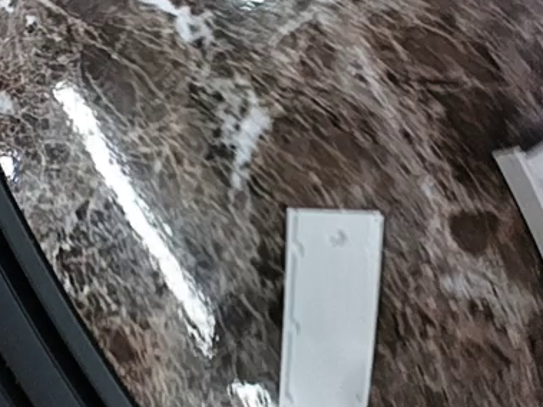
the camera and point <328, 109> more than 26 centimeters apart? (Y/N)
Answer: N
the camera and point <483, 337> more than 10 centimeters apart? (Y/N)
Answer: Y
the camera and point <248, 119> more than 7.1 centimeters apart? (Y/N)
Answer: Y
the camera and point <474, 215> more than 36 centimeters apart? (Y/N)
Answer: N
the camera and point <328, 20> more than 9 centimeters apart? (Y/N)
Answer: Y
